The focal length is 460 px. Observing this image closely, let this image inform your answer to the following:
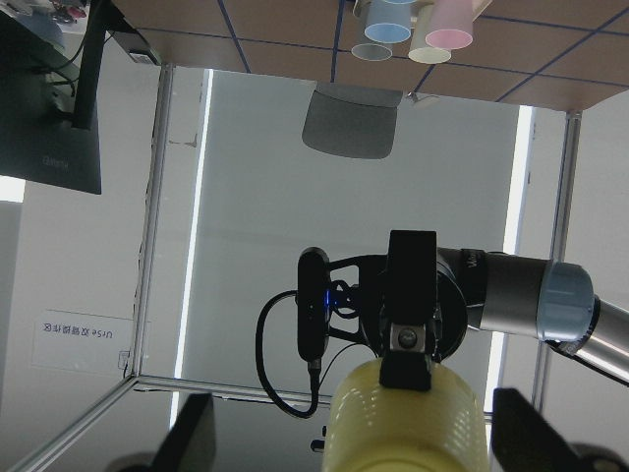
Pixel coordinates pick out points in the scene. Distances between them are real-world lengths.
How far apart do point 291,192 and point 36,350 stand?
1.607 m

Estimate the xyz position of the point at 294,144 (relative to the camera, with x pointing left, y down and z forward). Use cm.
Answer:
(12.0, -49.6, 246.6)

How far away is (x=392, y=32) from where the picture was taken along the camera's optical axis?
30.01 inches

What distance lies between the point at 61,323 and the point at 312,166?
158.3 centimetres

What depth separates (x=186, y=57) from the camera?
4.043 feet

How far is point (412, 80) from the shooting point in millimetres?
1216

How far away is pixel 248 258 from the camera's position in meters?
2.485

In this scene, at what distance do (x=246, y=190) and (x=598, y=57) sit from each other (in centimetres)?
180.9

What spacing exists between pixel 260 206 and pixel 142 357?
1.293 metres

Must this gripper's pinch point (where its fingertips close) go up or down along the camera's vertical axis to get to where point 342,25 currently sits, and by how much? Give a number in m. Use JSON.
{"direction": "up", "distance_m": 0.491}

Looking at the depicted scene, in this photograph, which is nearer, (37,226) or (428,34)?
(428,34)

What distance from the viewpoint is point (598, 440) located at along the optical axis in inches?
93.25

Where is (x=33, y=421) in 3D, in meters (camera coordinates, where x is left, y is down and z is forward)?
(1.522, 0.998, 2.447)

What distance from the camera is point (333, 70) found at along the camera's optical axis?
1204mm

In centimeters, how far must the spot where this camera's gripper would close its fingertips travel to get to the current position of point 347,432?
3.6

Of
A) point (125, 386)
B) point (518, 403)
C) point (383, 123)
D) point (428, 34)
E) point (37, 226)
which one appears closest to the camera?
point (518, 403)

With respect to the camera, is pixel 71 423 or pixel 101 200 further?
pixel 101 200

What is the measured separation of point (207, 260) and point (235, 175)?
48.2 cm

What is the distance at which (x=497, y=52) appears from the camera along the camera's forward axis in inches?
38.84

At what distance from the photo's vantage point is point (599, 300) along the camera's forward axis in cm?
52.3

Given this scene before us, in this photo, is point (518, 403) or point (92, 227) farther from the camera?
point (92, 227)

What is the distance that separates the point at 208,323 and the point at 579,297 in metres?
2.253

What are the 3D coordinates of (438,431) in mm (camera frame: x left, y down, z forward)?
(-47, 75, 176)

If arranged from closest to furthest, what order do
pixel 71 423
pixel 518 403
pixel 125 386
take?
pixel 518 403
pixel 71 423
pixel 125 386

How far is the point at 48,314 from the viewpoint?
243.9cm

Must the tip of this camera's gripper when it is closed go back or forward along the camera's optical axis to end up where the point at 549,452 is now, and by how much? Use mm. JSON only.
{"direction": "back", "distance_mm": 50}

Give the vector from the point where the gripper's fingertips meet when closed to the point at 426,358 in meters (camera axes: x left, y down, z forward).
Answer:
(-0.039, -0.001, 0.051)
